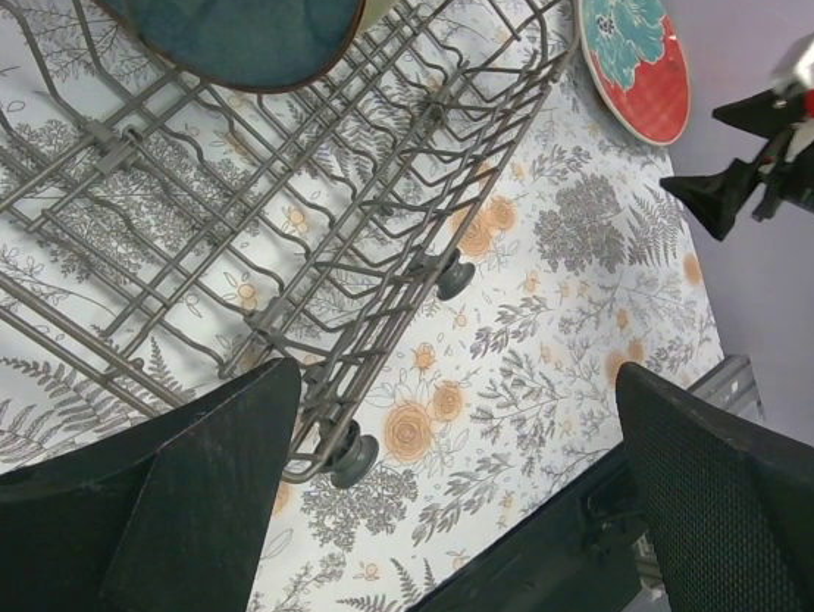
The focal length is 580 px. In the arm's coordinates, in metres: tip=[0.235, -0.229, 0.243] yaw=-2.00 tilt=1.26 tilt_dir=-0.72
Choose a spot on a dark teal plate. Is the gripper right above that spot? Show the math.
Dark teal plate: pixel (250, 16)
Where the gripper would land: (180, 415)
Error right in the image ≈ -0.022 m, ignoring height (the point only appears right of the landing spot because of the viewpoint)
Error up in the image ≈ 0.180 m
Image right, in the arm's axes = (cos(yaw), sin(yaw)) = (cos(-2.00), sin(-2.00)) = (-0.416, -0.909)
Image up, in the arm's axes = (-sin(yaw), cos(yaw)) = (0.909, -0.416)
Move = error right × image right + error up × image up = -0.022 × (-0.416, -0.909) + 0.180 × (0.909, -0.416) = (0.173, -0.055) m
Goal = tip + move = (0.235, -0.229) + (0.173, -0.055) = (0.408, -0.284) m
Length of the move = √(0.173² + (-0.055)²) = 0.182 m
Lined up (within 0.02 m)? 0.182 ≥ 0.02, so no
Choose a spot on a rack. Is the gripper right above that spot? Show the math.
Rack: pixel (321, 190)
Where the gripper would land: (180, 415)
Error right in the image ≈ 0.067 m
Error up in the image ≈ 0.152 m
Image right, in the arm's axes = (cos(yaw), sin(yaw)) = (cos(-2.00), sin(-2.00)) = (-0.416, -0.909)
Image up, in the arm's axes = (-sin(yaw), cos(yaw)) = (0.909, -0.416)
Move = error right × image right + error up × image up = 0.067 × (-0.416, -0.909) + 0.152 × (0.909, -0.416) = (0.110, -0.124) m
Goal = tip + move = (0.235, -0.229) + (0.110, -0.124) = (0.345, -0.353) m
Length of the move = √(0.110² + (-0.124)²) = 0.166 m
Lined up (within 0.02 m)? 0.166 ≥ 0.02, so no
